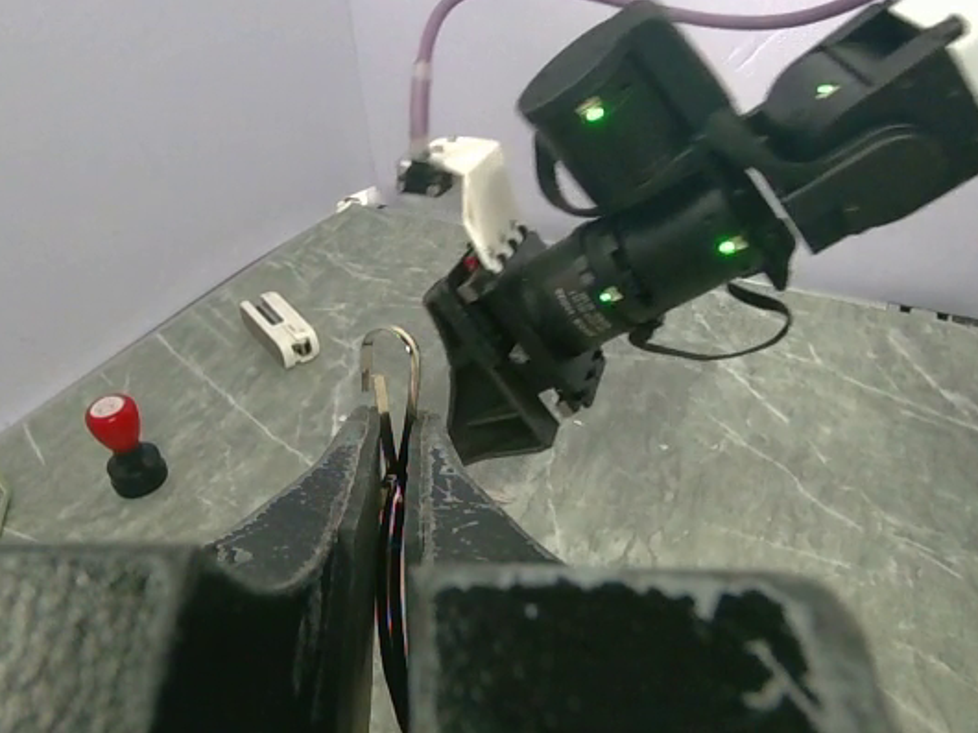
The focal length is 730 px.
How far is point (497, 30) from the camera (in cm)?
76.8
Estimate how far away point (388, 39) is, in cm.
84.8
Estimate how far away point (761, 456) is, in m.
0.513
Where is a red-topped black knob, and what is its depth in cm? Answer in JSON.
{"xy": [135, 468], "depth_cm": 53.4}
